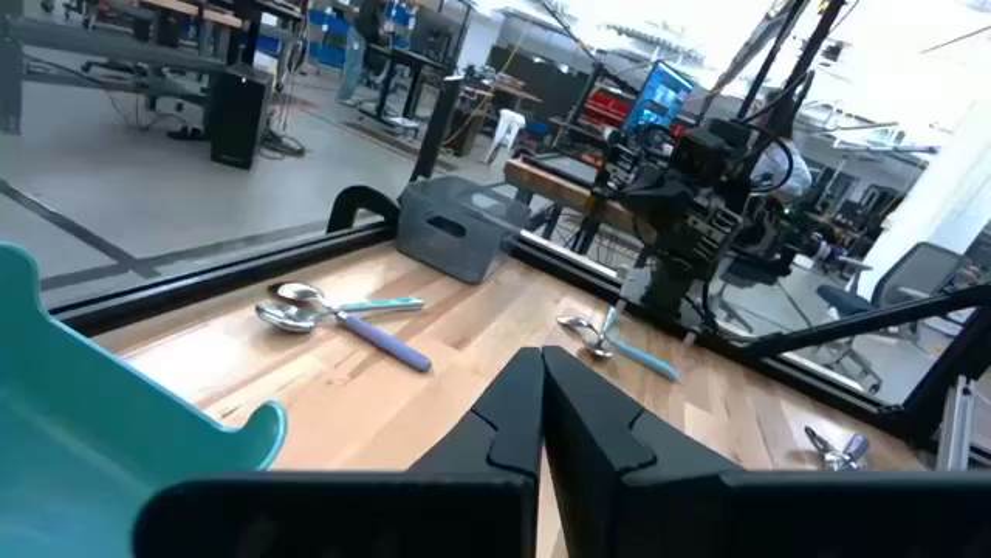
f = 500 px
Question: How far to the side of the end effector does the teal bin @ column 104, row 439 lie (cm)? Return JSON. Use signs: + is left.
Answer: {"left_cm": 21.0}

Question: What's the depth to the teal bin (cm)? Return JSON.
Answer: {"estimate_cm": 25.1}

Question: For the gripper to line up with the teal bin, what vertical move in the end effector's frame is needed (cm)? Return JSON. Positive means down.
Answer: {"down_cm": 10.4}

